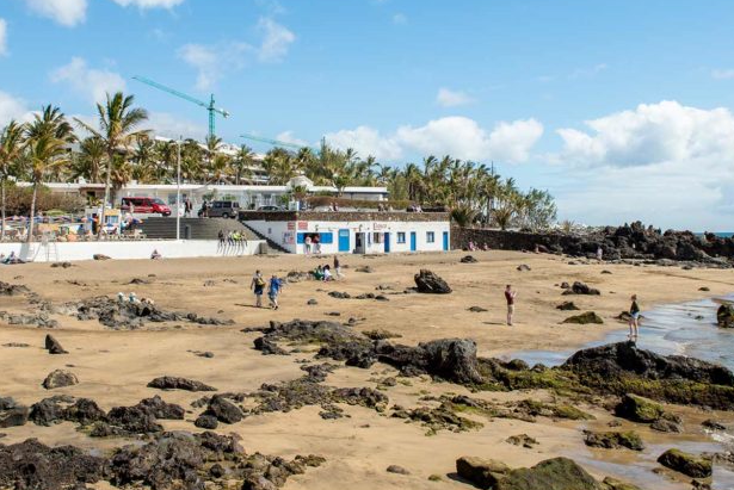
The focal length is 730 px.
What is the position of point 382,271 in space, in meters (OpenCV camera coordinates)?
(1.12, 1.93, 55.22)

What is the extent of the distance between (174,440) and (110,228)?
2439 inches

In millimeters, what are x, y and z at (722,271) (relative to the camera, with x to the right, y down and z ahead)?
(35118, 2483, 73894)

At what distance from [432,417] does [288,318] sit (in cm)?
1503

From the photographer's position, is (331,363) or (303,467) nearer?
(303,467)

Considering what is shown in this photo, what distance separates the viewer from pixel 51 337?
880 inches

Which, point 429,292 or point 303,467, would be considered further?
point 429,292

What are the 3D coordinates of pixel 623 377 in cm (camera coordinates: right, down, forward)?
(751, 385, 2208)

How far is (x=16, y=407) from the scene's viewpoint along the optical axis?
14.8 metres

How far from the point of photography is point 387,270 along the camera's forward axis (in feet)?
185

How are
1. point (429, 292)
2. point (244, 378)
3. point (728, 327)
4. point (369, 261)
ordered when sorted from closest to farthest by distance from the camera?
point (244, 378) → point (728, 327) → point (429, 292) → point (369, 261)

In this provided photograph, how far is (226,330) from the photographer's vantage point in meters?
28.0

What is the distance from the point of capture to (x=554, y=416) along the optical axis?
1892 cm

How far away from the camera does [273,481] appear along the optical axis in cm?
1233

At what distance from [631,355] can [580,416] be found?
468cm

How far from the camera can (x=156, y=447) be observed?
41.6ft

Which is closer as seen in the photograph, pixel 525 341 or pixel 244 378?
pixel 244 378

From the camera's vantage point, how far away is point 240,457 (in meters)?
13.3

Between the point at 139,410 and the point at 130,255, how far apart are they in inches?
1719

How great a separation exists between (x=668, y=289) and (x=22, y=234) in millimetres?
51056

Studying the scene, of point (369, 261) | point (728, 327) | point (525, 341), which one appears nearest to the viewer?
point (525, 341)

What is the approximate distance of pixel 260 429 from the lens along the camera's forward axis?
15414 millimetres

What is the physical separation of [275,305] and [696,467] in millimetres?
21779
